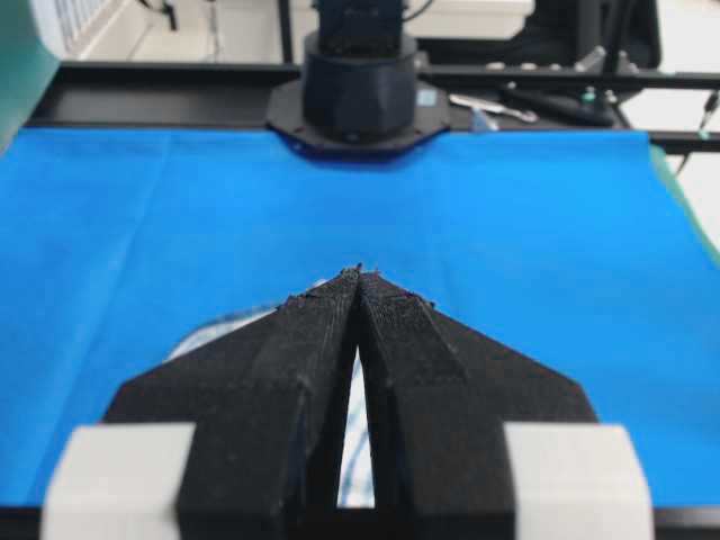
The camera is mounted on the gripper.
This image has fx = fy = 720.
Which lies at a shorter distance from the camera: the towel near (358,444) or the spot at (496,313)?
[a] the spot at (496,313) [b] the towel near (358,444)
[b] the towel near (358,444)

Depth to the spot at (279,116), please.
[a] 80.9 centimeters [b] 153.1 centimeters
[a] 80.9 centimeters

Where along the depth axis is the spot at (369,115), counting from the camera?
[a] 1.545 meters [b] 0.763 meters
[b] 0.763 meters

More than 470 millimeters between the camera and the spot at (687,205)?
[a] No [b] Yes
[b] Yes

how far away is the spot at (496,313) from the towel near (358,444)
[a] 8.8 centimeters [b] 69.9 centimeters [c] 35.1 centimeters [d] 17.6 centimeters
[d] 17.6 centimeters

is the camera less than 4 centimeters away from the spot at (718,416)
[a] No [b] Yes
[a] No

